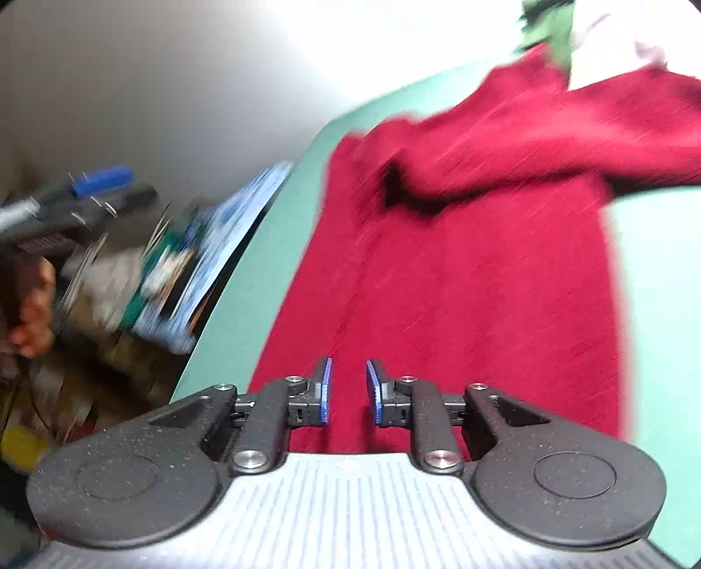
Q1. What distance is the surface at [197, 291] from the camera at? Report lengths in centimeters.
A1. The surface at [197, 291] sits about 56.1 centimeters away.

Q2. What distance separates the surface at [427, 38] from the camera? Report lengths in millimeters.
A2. Looks like 424 millimeters.

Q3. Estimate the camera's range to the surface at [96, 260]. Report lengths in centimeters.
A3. Depth: 97.2 centimeters.

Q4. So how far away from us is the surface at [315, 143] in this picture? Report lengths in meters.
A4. Maybe 0.614 meters.

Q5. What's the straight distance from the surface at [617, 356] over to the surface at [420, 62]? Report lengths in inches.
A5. It's about 22.0 inches.

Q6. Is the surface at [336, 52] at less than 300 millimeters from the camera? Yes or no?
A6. no

